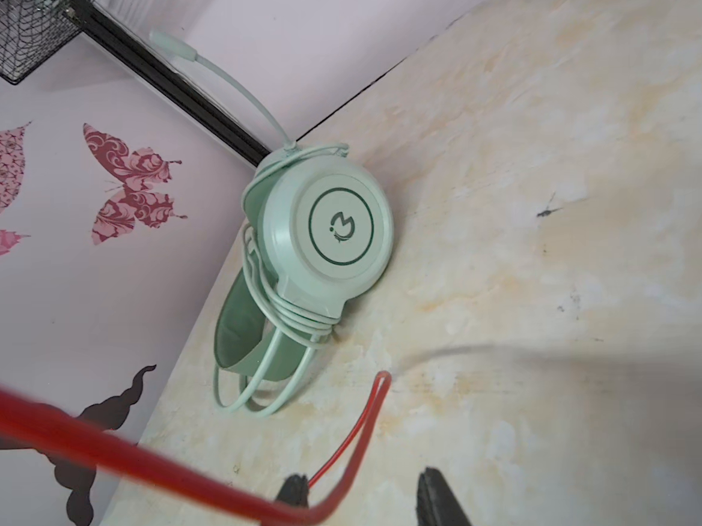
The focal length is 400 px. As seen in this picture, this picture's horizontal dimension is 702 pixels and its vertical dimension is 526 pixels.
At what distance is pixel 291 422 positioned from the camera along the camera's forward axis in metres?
0.31

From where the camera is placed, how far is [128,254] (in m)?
0.64

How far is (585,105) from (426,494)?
0.24 m

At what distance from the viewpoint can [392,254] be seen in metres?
0.32

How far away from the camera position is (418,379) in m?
0.24

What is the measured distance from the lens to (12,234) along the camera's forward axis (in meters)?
0.56

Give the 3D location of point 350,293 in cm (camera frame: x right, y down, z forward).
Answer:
(-0.1, 2.1, 29.1)

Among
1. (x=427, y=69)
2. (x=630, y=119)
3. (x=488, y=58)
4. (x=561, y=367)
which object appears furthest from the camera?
(x=427, y=69)

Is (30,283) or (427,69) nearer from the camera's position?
(427,69)

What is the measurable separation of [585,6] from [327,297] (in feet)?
0.89

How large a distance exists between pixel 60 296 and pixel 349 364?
1.638ft

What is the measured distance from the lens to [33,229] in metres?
0.57

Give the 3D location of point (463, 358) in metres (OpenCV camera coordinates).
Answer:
(0.062, 0.049, 0.220)

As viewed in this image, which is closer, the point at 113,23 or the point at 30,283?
the point at 30,283

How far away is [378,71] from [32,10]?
50.0 centimetres

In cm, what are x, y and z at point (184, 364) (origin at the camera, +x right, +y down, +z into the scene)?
(-23.0, 13.1, 56.6)

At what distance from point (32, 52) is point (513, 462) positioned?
0.73m

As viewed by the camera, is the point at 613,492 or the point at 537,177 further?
the point at 537,177

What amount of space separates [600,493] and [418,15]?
0.51 m

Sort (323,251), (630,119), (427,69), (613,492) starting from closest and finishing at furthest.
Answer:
1. (613,492)
2. (630,119)
3. (323,251)
4. (427,69)

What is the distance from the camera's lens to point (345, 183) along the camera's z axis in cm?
28.8

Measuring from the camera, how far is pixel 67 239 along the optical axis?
59.5 centimetres

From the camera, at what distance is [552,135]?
251mm
